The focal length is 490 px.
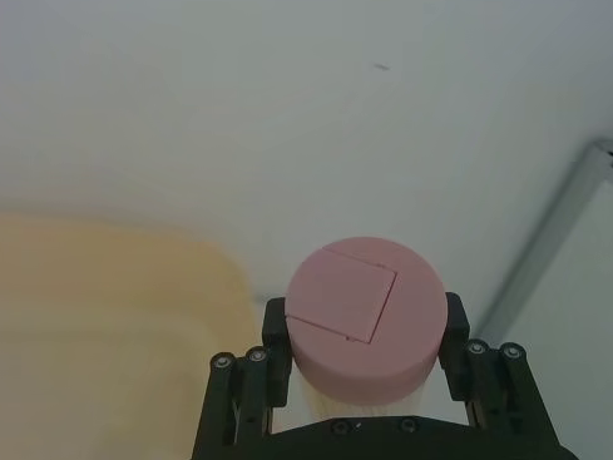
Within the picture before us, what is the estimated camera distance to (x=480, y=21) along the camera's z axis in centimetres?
35.7

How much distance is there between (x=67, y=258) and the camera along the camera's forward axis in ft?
1.135

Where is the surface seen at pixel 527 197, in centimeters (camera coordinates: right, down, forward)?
(22.1, -3.3, 47.6)

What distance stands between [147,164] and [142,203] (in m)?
0.033

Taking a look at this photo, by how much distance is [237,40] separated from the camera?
1.064 feet

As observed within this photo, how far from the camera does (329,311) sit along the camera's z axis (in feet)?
0.513

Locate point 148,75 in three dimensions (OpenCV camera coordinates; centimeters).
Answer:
(-10.2, -10.1, 32.7)

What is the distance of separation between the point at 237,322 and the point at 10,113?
0.663ft

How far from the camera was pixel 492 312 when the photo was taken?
0.568 metres

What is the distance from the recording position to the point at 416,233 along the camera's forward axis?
1.526 feet

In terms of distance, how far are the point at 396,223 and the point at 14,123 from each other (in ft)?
0.992

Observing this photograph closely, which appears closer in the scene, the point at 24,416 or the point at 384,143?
the point at 24,416

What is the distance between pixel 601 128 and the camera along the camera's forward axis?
17.52 inches

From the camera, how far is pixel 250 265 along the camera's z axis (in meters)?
0.434

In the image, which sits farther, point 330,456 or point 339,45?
point 339,45

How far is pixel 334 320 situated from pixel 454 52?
0.944ft

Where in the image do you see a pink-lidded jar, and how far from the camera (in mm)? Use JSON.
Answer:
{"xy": [361, 317], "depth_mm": 154}

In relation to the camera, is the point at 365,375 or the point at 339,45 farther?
the point at 339,45
